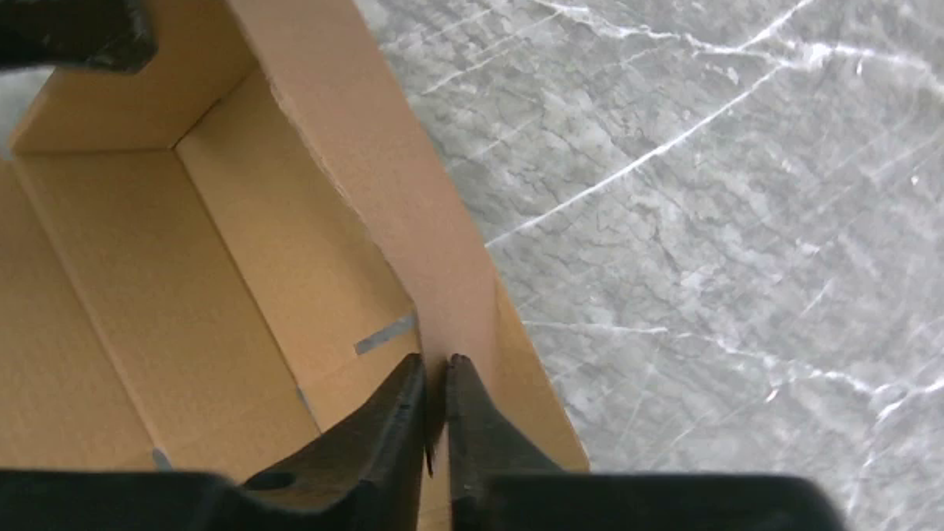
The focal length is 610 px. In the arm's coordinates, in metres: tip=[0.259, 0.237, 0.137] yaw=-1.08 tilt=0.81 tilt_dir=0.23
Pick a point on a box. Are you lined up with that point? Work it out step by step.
Box: pixel (218, 235)
Going straight down, the gripper lands at: (434, 369)
Offset right in the picture ≈ -0.061 m
Offset up in the picture ≈ 0.033 m
Picture right, in the arm's axes = (cos(yaw), sin(yaw)) = (cos(-1.08), sin(-1.08)) = (0.471, -0.882)
Picture up, in the arm's axes = (-sin(yaw), cos(yaw)) = (0.882, 0.471)
Move = offset right × picture right + offset up × picture up = -0.061 × (0.471, -0.882) + 0.033 × (0.882, 0.471) = (0.000, 0.069) m
New position = tip + move = (0.259, 0.237) + (0.000, 0.069) = (0.259, 0.306) m
Length of the move = √(0.000² + 0.069²) = 0.069 m
Lined up (within 0.02 m)? 0.069 ≥ 0.02, so no
